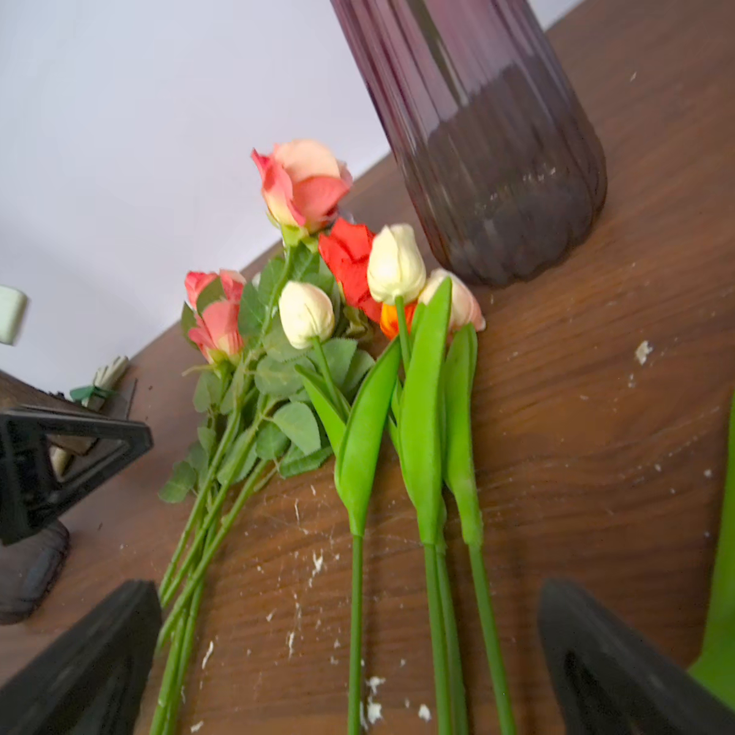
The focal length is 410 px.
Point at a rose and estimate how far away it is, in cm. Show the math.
Location: (305, 177)
Opposite edges: (264, 197), (349, 173)
Size in the image = sqrt((349 - 264)^2 + (197 - 173)^2) = 88 px
Physical size: about 6.7 cm
Distance from the camera = focal length * physical size / size in the image = 410 * 6.7 / 88 = 31.2 cm
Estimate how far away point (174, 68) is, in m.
0.46
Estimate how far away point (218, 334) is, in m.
0.39
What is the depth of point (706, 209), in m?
0.20
